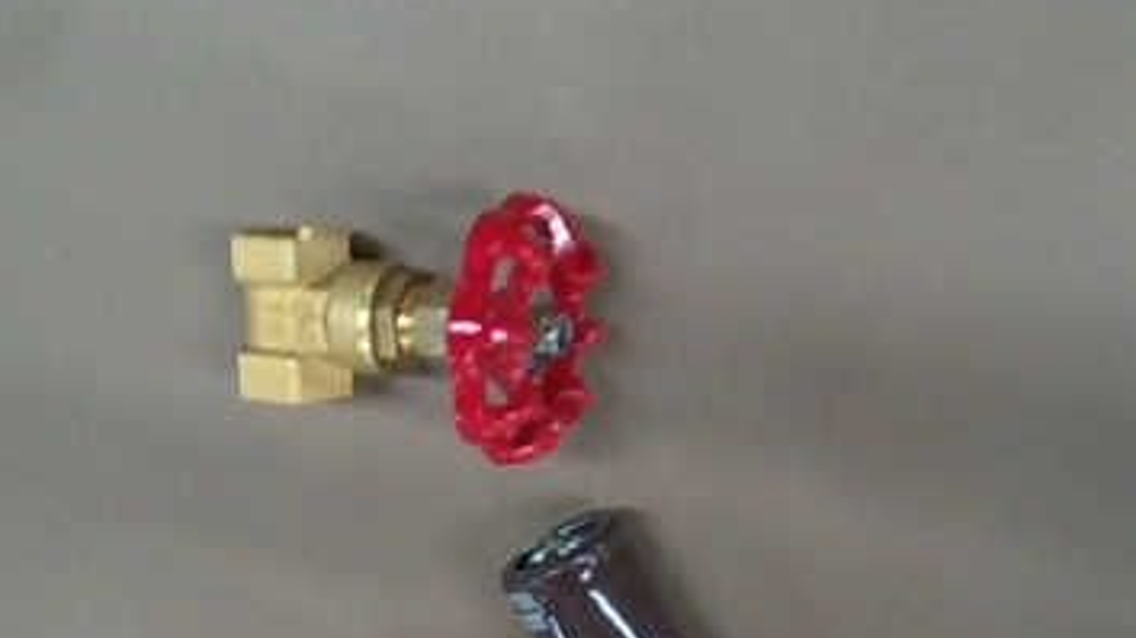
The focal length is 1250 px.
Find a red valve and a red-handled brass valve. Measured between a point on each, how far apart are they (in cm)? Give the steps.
Red valve: pixel (521, 331), depth ≈ 22.6 cm
Red-handled brass valve: pixel (335, 315), depth ≈ 24.6 cm
Gap across the image ≈ 3.9 cm
Depth gap = 24.6 - 22.6 = 2.0 cm
Straight-line distance = √(gap across the image² + depth gap²) = √(3.9² + 2.0²) = 4.4 cm
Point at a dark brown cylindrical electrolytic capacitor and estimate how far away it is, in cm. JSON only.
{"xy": [585, 591], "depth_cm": 25.5}
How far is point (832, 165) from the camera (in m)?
0.26
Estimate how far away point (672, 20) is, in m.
0.25
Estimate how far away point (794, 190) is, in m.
0.26
